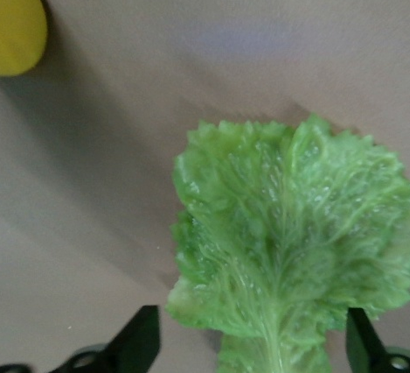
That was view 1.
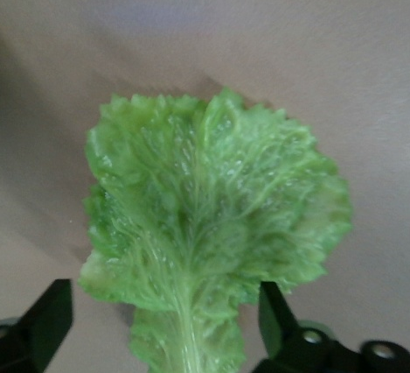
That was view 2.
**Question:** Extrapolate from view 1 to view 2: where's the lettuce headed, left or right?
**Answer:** left

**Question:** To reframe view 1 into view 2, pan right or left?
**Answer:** right

